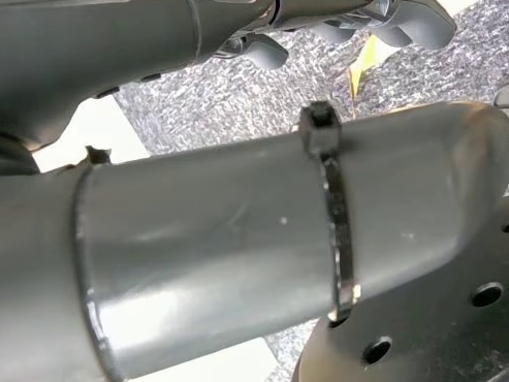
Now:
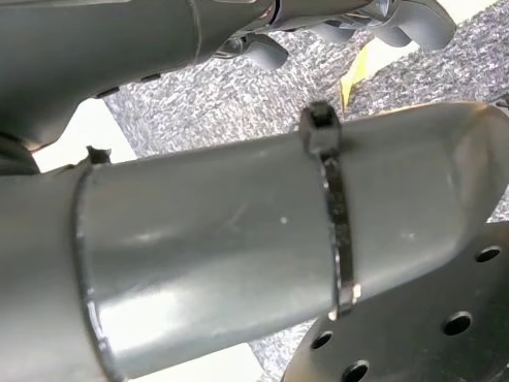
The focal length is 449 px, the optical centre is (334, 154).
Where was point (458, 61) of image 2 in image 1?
[470, 44]
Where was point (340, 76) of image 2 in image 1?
[349, 64]
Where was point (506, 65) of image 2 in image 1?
out of view
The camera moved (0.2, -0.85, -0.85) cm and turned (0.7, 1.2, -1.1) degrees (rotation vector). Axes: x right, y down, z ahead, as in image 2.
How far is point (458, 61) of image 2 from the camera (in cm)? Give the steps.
Same point in image 1: (470, 44)
Lens distortion: small
Without the rotation = (470, 44) rotated by (-0.7, -1.2, 1.1) degrees = (461, 53)
Shift in y = 53 - 61 = -8 px, too small to triangulate
Estimated depth: about 62.0 cm
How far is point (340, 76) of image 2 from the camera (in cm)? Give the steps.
Same point in image 1: (349, 64)
Lens distortion: small
Without the rotation = (349, 64) rotated by (-0.7, -1.2, 1.1) degrees = (341, 70)
Shift in y = 70 - 76 = -6 px, too small to triangulate
Estimated depth: about 72.4 cm
